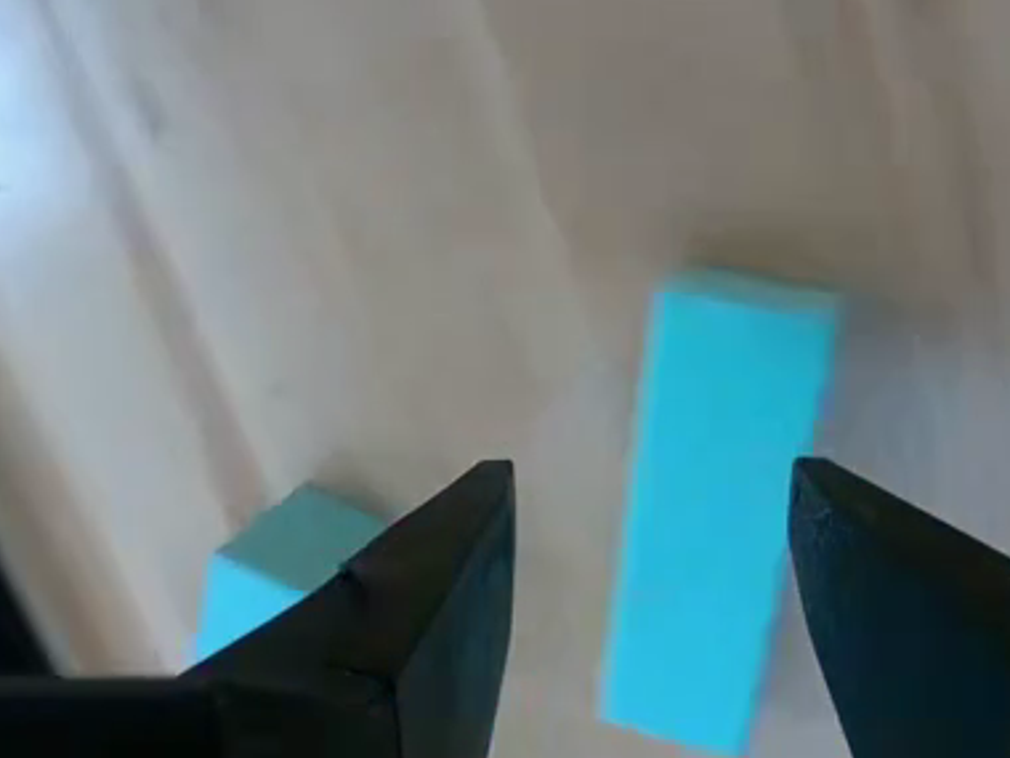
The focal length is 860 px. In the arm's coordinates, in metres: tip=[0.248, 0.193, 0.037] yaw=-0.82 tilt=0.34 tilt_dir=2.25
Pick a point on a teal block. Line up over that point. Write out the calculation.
Teal block: at (718, 506)
Where the gripper would land: (709, 423)
Error right in the image ≈ 0.002 m
Error up in the image ≈ -0.014 m
Image right, in the arm's axes = (cos(yaw), sin(yaw)) = (cos(-0.82), sin(-0.82)) = (0.682, -0.731)
Image up, in the arm's axes = (-sin(yaw), cos(yaw)) = (0.731, 0.682)
Move = error right * image right + error up * image up = 0.002 * (0.682, -0.731) + (-0.014) * (0.731, 0.682) = (-0.009, -0.011) m
Target = tip + move = (0.248, 0.193) + (-0.009, -0.011) = (0.239, 0.182) m
Distance to move = sqrt((-0.009)^2 + (-0.011)^2) = 0.014 m
Already lined up (within 0.02 m)? 0.014 < 0.02, so yes
